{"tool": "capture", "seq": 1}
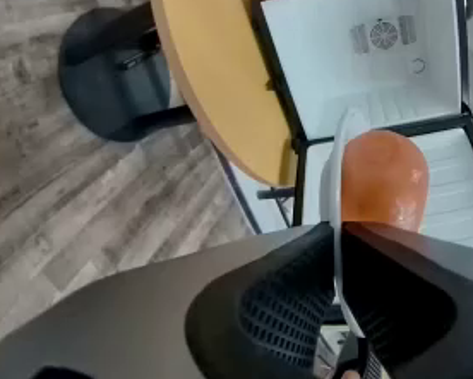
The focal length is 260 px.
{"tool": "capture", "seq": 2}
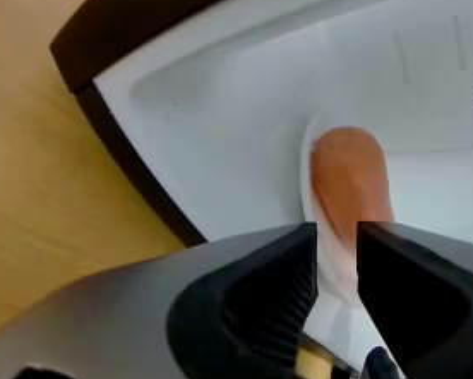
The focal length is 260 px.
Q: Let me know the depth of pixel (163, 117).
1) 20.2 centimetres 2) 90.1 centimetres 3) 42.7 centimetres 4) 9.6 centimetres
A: 4
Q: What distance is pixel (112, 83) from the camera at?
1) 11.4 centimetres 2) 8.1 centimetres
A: 2
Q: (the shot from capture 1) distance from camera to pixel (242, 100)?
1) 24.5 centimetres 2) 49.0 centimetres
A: 2
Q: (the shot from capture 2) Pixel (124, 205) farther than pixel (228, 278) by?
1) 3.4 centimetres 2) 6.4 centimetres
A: 2
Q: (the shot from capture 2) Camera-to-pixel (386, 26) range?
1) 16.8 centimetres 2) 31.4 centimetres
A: 1
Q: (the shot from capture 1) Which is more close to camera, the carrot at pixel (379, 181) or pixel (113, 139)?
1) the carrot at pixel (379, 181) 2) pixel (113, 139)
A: 1
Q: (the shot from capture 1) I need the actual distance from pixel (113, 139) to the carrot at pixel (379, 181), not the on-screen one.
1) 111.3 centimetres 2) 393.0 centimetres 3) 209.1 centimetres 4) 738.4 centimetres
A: 1
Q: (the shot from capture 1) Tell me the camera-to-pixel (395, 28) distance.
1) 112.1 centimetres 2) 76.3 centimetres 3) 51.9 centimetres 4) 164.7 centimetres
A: 3
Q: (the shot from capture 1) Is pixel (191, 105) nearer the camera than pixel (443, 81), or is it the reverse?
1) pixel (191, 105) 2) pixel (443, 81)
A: 1
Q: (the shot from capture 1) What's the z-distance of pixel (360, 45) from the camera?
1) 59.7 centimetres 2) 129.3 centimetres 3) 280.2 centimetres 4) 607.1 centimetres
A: 1
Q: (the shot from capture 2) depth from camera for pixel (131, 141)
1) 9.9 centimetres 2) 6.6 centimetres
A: 1
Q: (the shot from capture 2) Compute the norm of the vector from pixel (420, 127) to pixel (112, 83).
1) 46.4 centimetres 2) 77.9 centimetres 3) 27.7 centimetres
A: 3
